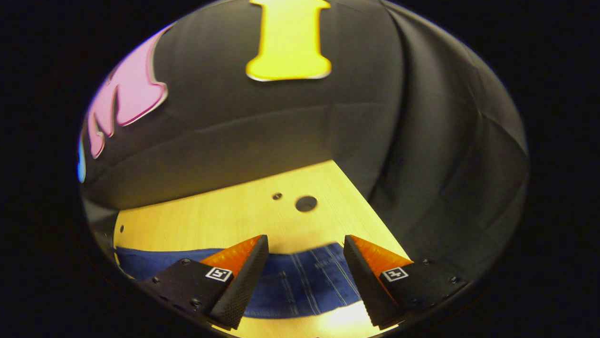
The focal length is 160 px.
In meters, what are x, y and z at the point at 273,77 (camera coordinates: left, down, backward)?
(0.048, -0.186, -0.225)

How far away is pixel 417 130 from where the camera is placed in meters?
0.368

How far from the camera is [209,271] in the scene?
6.0cm

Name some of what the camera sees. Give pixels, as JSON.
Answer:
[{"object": "jeans", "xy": [305, 283]}]

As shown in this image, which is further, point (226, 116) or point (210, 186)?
point (210, 186)

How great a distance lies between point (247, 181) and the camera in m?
0.396

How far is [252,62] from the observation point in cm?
19.1

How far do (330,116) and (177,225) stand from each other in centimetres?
50.8

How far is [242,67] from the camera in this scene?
19.2 centimetres

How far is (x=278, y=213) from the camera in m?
0.322

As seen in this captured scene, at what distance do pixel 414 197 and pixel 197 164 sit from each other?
0.711 metres

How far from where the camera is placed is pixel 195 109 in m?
0.217

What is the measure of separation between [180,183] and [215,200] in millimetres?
120

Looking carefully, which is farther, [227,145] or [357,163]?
[357,163]

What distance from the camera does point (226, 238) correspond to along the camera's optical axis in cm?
26.9

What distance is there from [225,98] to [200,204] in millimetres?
315

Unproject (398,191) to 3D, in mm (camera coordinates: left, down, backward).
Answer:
(-395, 101, -510)
